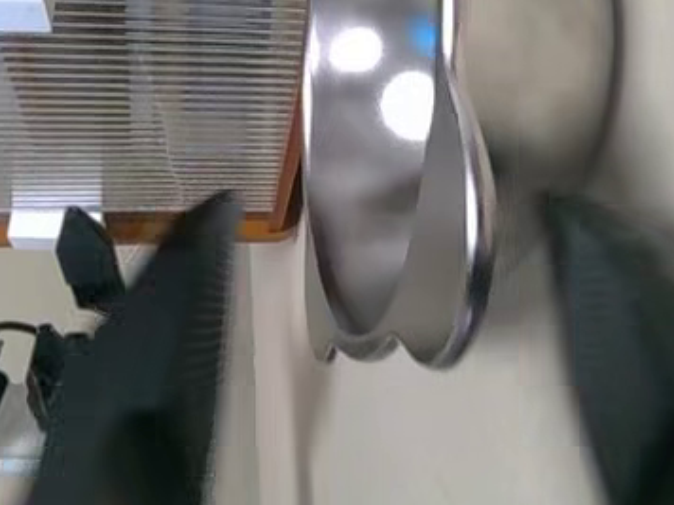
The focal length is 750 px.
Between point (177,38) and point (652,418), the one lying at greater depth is point (177,38).
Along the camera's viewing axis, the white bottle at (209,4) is 12.7 inches out.
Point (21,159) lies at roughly 16.4 inches from the camera.
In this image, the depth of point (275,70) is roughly 14.3 inches.
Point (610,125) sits 5.3 inches from the camera.
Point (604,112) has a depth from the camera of 5.3 inches.
